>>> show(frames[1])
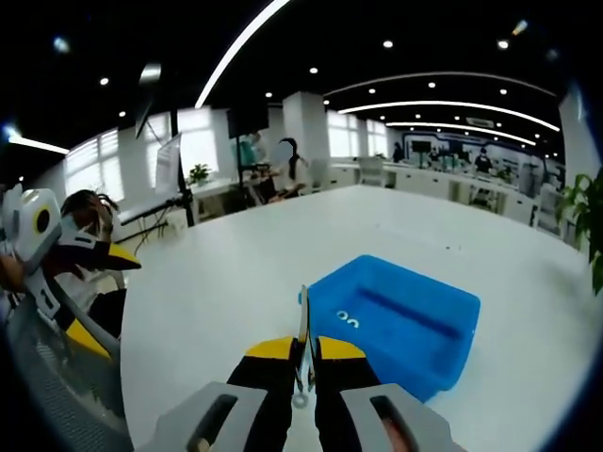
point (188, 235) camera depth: 552 millimeters
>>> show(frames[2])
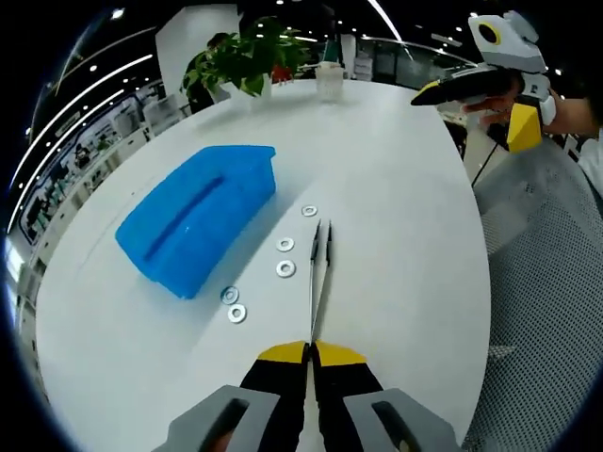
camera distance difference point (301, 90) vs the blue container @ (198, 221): 619 millimeters
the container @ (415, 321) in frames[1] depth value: 199 millimeters
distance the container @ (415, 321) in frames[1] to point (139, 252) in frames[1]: 706 millimeters
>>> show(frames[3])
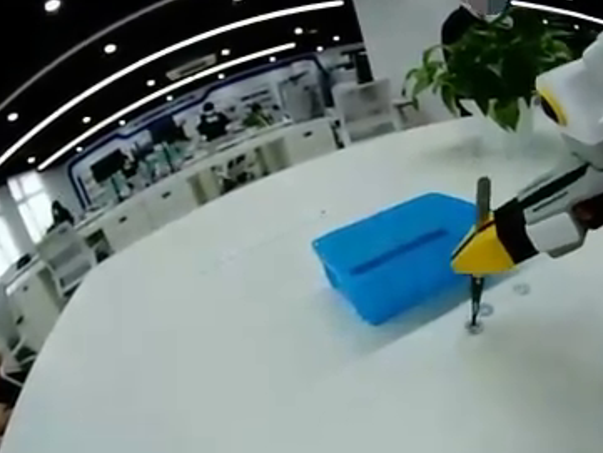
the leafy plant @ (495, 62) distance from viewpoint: 554 millimeters
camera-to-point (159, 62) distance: 4949 millimeters
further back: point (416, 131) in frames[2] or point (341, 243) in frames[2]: Point (416, 131) in frames[2]
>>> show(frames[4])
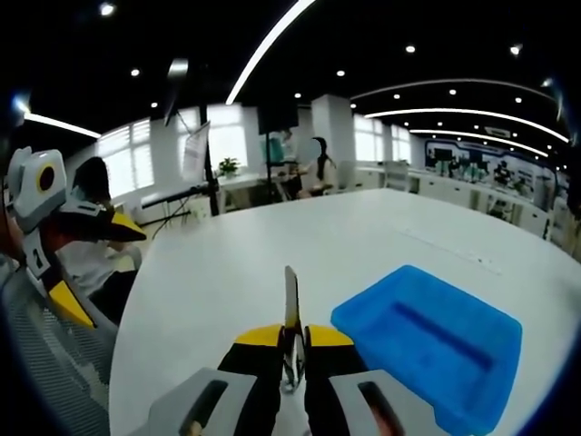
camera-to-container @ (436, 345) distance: 129 millimeters
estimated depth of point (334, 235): 419 millimeters
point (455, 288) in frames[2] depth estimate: 137 millimeters
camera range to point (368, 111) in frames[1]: 4917 millimeters
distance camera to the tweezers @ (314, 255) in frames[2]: 162 millimeters
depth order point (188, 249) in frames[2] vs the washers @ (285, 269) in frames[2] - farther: The washers @ (285, 269) in frames[2]
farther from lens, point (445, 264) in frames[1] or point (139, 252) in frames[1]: Point (139, 252) in frames[1]
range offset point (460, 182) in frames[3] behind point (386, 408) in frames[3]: 353 millimeters
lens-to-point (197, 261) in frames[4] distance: 343 millimeters
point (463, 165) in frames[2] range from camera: 265 millimeters
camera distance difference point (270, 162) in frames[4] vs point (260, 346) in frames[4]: 1731 millimeters
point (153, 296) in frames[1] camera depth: 274 millimeters
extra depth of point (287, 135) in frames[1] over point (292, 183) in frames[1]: 1991 millimeters
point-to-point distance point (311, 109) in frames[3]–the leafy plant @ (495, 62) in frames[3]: 2938 millimeters
